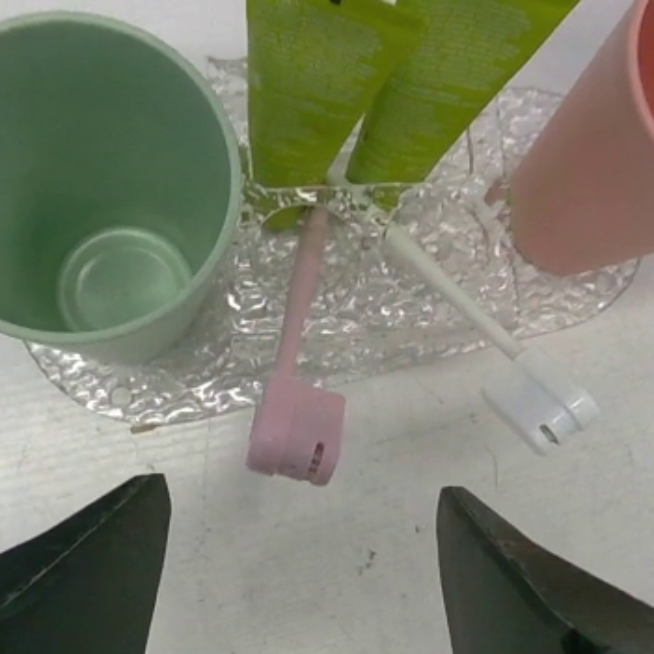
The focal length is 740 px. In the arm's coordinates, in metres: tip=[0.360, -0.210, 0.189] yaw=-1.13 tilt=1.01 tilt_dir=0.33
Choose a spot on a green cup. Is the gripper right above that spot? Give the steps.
Green cup: pixel (64, 163)
Where the gripper would land: (247, 498)
Gap right in the picture ≈ -0.070 m
Gap up in the picture ≈ 0.112 m
Picture right, in the arm's axes = (cos(yaw), sin(yaw)) = (cos(-1.13), sin(-1.13)) = (0.427, -0.904)
Picture up, in the arm's axes = (-sin(yaw), cos(yaw)) = (0.904, 0.427)
Move = gap right × picture right + gap up × picture up = -0.070 × (0.427, -0.904) + 0.112 × (0.904, 0.427) = (0.071, 0.111) m
Target = tip + move = (0.360, -0.210) + (0.071, 0.111) = (0.431, -0.099) m
Distance to move = √(0.071² + 0.111²) = 0.132 m
Lined up (within 0.02 m)? 0.132 ≥ 0.02, so no
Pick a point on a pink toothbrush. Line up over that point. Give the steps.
Pink toothbrush: pixel (297, 435)
Where the gripper would land: (247, 498)
Gap right in the picture ≈ 0.001 m
Gap up in the picture ≈ 0.015 m
Picture right, in the arm's axes = (cos(yaw), sin(yaw)) = (cos(-1.13), sin(-1.13)) = (0.427, -0.904)
Picture up, in the arm's axes = (-sin(yaw), cos(yaw)) = (0.904, 0.427)
Move = gap right × picture right + gap up × picture up = 0.001 × (0.427, -0.904) + 0.015 × (0.904, 0.427) = (0.014, 0.006) m
Target = tip + move = (0.360, -0.210) + (0.014, 0.006) = (0.374, -0.204) m
Distance to move = √(0.014² + 0.006²) = 0.015 m
Lined up already (within 0.02 m)? 0.015 < 0.02, so yes
